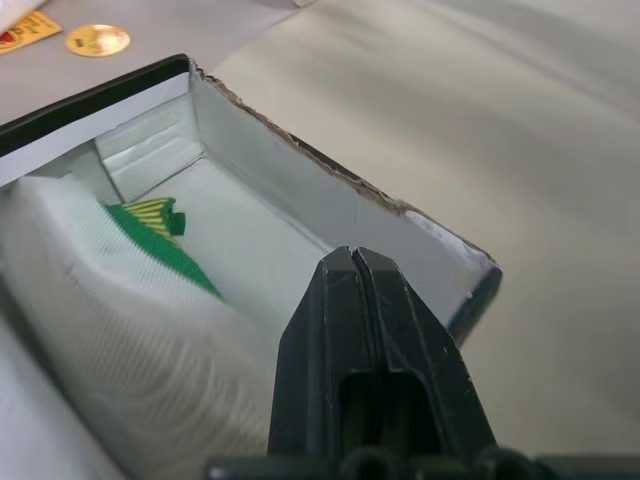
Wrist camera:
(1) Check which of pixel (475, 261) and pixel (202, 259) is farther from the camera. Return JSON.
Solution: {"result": "pixel (202, 259)"}
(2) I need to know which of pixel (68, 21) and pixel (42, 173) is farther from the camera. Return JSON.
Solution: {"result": "pixel (68, 21)"}
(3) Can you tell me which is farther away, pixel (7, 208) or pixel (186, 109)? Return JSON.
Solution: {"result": "pixel (186, 109)"}
